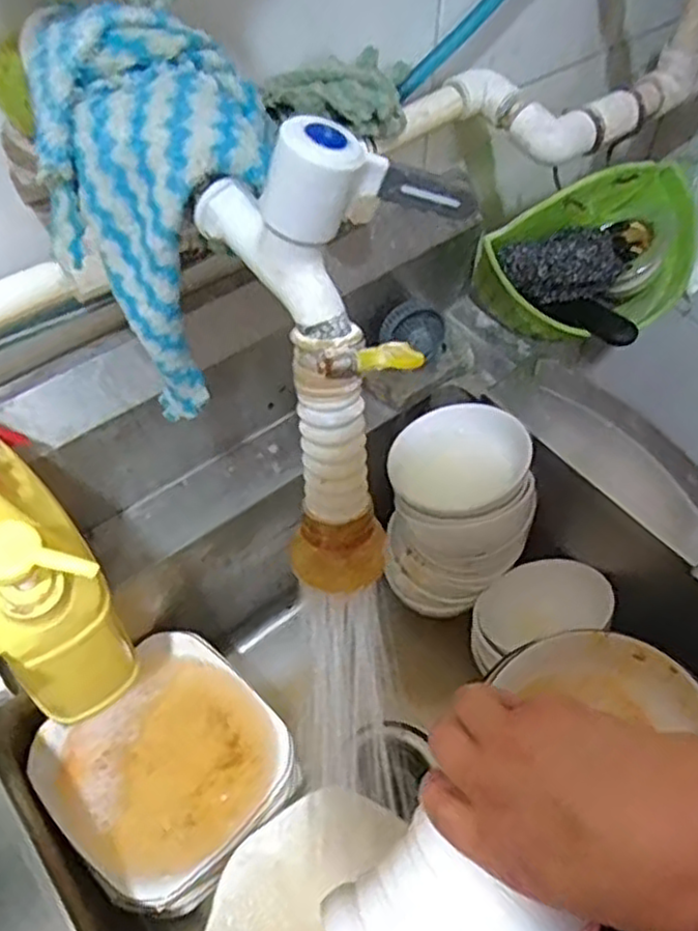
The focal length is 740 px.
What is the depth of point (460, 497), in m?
0.658
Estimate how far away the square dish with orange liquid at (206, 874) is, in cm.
63.0
